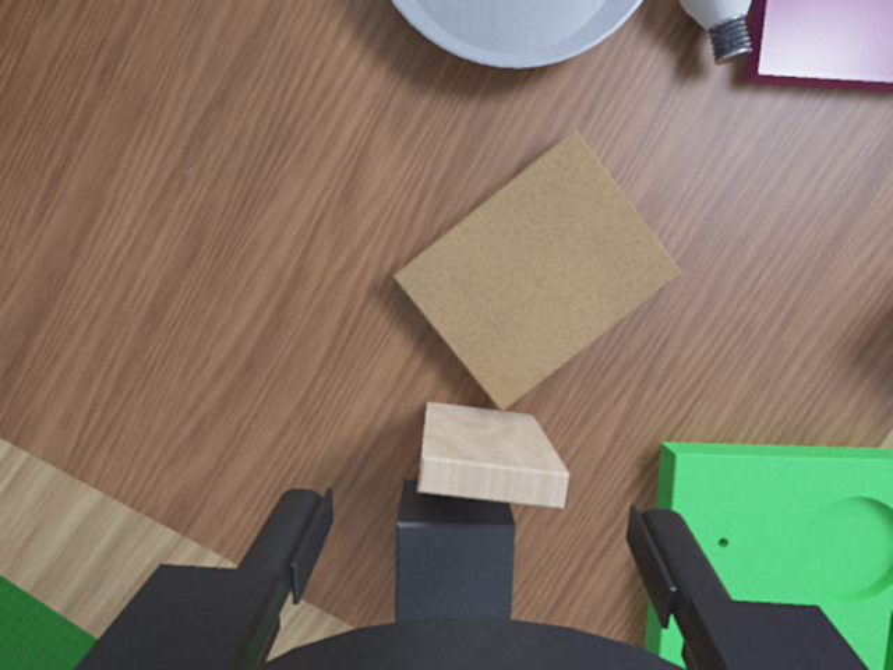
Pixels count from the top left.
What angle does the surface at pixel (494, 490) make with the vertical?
~89°

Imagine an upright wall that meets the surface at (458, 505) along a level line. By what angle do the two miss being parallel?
~0°

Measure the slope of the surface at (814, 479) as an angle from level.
~0°

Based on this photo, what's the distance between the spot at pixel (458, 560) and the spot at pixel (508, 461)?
~1.9in

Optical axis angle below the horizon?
~83°

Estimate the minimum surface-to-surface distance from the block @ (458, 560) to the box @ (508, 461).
~0.7in

